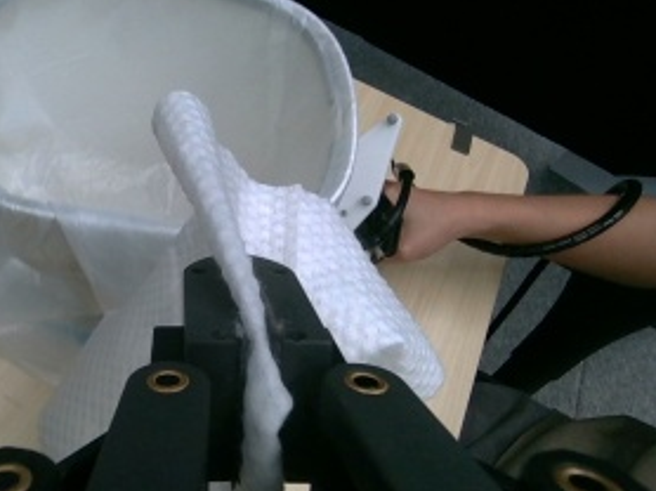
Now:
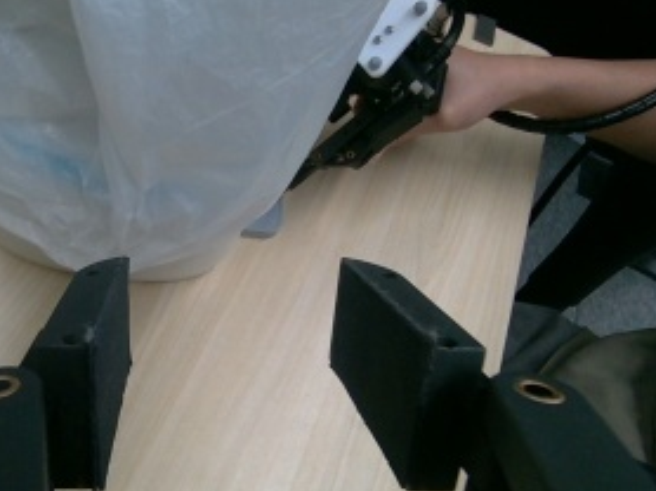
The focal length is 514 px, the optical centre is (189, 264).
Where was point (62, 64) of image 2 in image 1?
[87, 291]
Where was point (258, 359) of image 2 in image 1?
hidden
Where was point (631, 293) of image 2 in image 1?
[642, 346]
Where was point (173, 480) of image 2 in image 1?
out of view
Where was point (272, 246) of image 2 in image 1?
hidden
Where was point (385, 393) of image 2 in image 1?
on the gripper
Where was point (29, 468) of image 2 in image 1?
on the gripper
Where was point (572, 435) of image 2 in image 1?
on the gripper
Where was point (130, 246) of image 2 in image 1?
hidden
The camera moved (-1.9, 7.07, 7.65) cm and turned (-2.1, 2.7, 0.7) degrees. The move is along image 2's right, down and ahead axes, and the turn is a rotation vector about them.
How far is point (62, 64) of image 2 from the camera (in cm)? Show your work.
Match in image 1: (87, 291)
Lens distortion: small
Without the rotation = (87, 291) rotated by (2.1, -2.7, -0.7) degrees = (62, 274)
Disparity in y = 274 − 64 = 210 px
Pixels from centre = 274 − 264 = 10 px
Depth = (focal length × move down − pixels from centre × move ahead) / disparity = (514 × 7.07 − 10 × 7.65) / 210 = (3633.98 − 76.5) / 210 = 3557.48 / 210 = 16.9 cm
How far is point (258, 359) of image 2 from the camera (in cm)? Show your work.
Match in image 1: hidden, so can't triangulate
Depth by eye ≈ 32.9 cm
